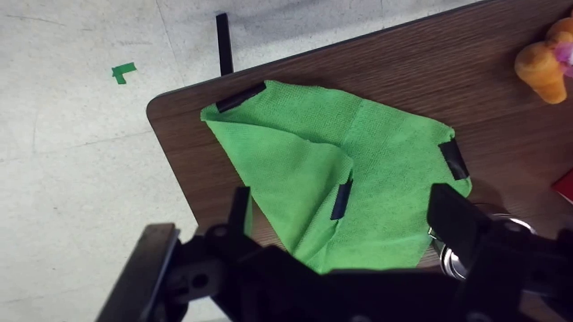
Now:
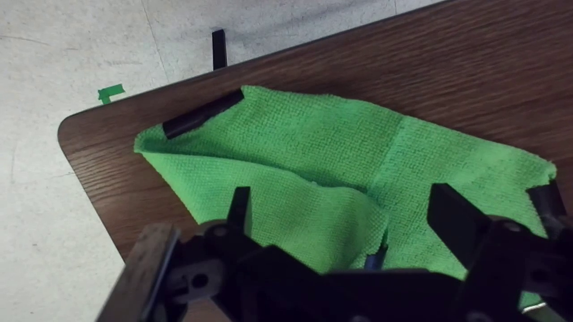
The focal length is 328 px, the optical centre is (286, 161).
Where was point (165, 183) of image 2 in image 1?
[216, 140]
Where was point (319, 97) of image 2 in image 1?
[312, 87]
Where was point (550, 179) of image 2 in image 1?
[451, 138]
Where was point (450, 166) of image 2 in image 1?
[391, 130]
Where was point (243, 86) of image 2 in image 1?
[265, 81]
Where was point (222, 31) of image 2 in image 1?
[225, 15]
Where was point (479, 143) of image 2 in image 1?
[408, 116]
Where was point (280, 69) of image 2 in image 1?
[287, 70]
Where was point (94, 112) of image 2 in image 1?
[171, 95]
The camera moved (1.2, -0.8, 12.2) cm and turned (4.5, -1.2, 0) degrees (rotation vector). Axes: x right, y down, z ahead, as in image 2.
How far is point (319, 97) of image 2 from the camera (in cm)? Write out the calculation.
Same point in image 1: (312, 87)
Lens distortion: small
Without the rotation = (312, 87) rotated by (-4.5, 1.2, 0) degrees = (319, 114)
Disparity in y = 114 − 97 = 17 px
Pixels from centre = 114 − 161 = -47 px
Depth = (focal length × move down − pixels from centre × move ahead) ÷ disparity = (328 × (-0.8) − (-47) × 12.2) ÷ 17 = (-262.4 − (-573.4)) ÷ 17 = 311 ÷ 17 = 18.3 cm
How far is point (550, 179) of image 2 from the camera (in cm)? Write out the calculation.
Same point in image 1: (451, 138)
Lens distortion: small
Without the rotation = (451, 138) rotated by (-4.5, 1.2, 0) degrees = (459, 164)
Disparity in x = 459 − 550 = -91 px
Pixels from centre = 459 − 286 = 173 px
Depth = (focal length × move right − pixels from centre × move ahead) ÷ disparity = (328 × 1.2 − 173 × 12.2) ÷ (-91) = (393.6 − 2110.6) ÷ (-91) = -1717 ÷ (-91) = 18.9 cm
